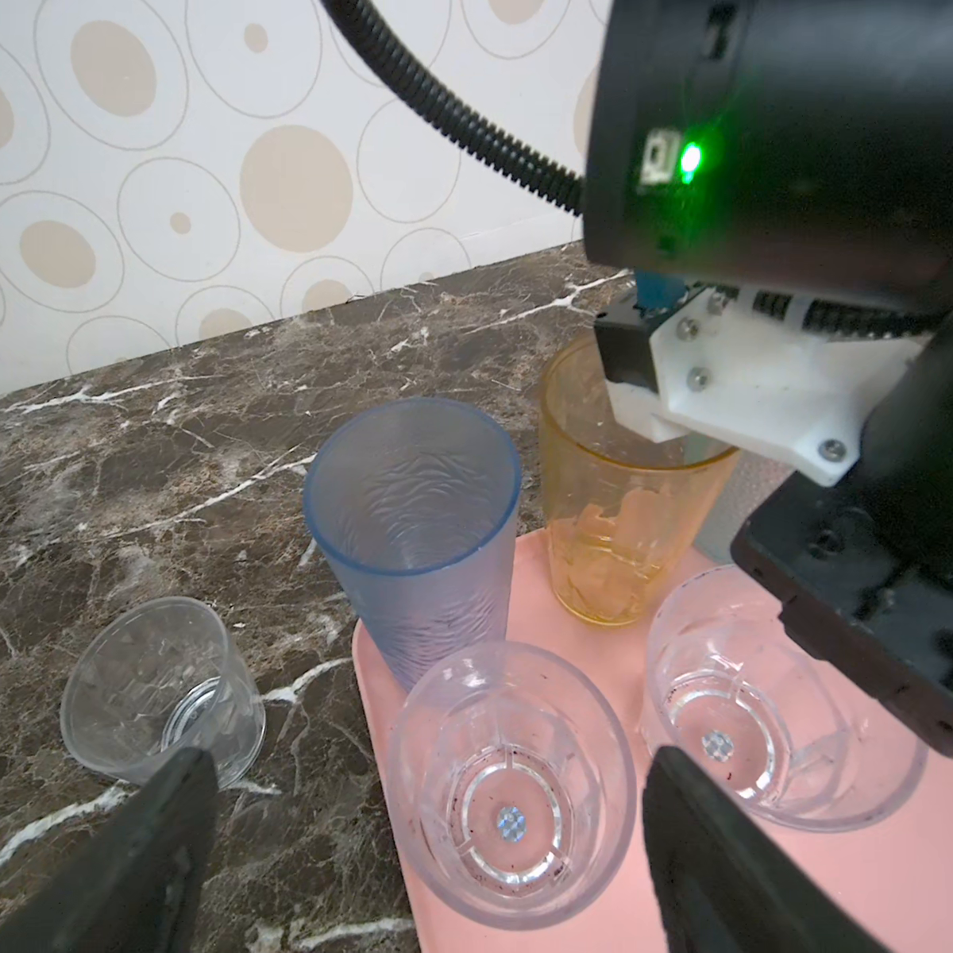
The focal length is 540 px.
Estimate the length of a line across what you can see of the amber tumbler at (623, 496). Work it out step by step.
Actual size ≈ 7.2 cm
Opposite edges: (540, 450), (694, 535)
Size in pixels = √((694 - 540)² + (535 - 450)²) = 176 px
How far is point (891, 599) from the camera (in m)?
0.122
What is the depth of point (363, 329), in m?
0.520
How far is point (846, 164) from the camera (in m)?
0.072
